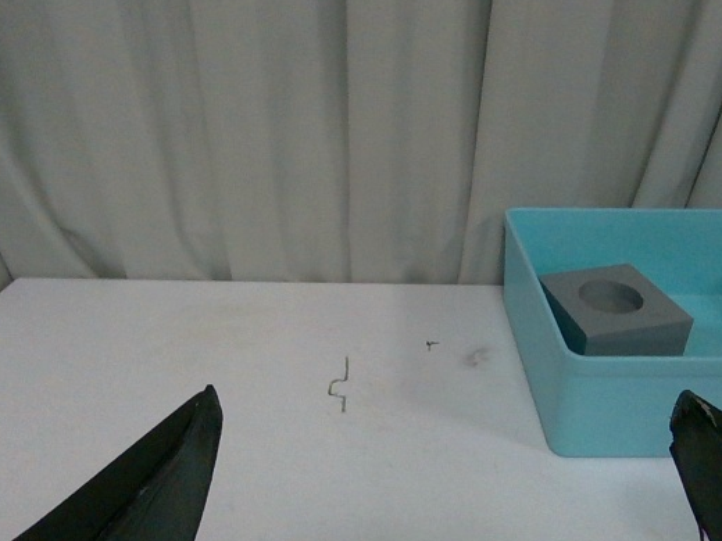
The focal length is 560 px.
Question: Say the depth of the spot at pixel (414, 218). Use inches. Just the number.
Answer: 22.5

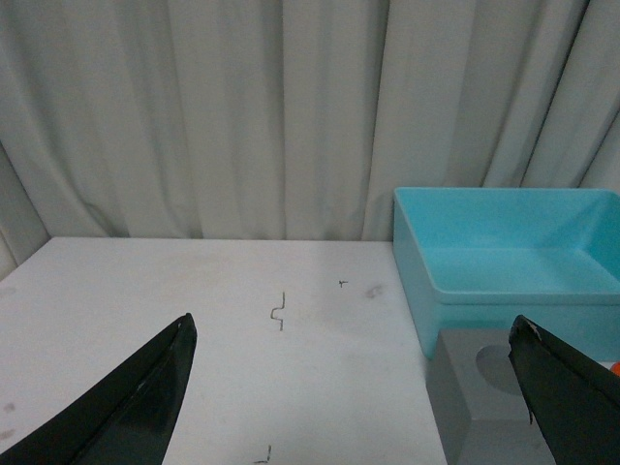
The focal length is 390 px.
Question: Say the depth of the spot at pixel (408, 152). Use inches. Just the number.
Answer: 20.5

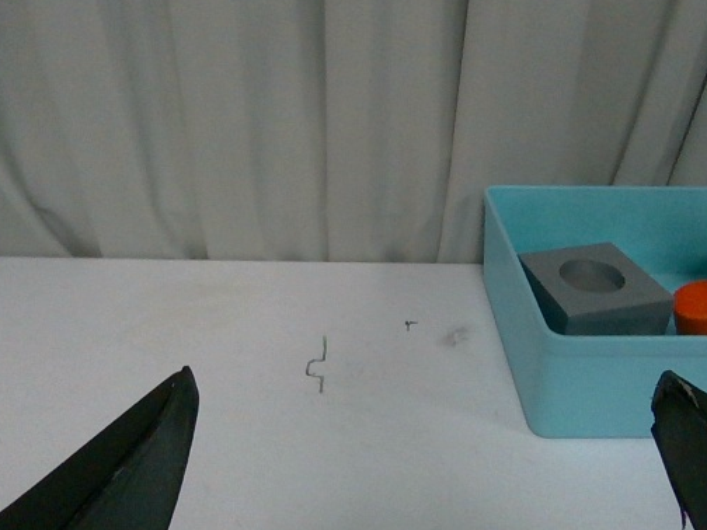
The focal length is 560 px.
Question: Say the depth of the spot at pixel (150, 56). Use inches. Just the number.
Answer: 19.9

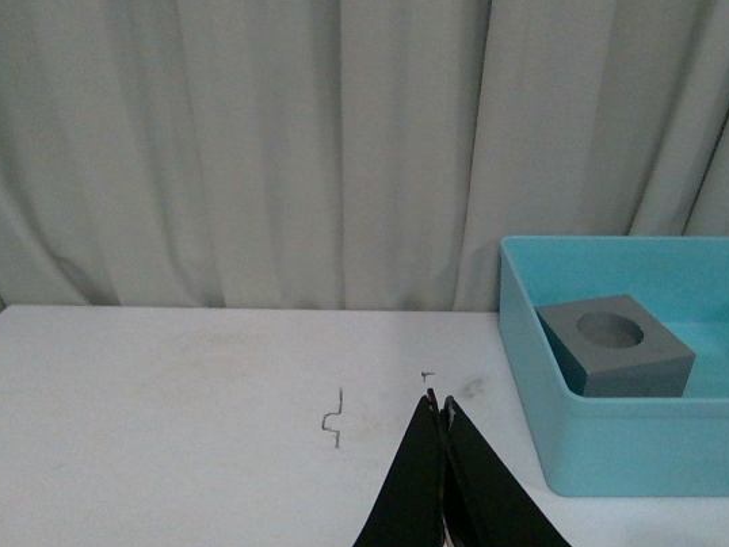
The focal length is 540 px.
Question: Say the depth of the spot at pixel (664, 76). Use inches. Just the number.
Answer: 18.1

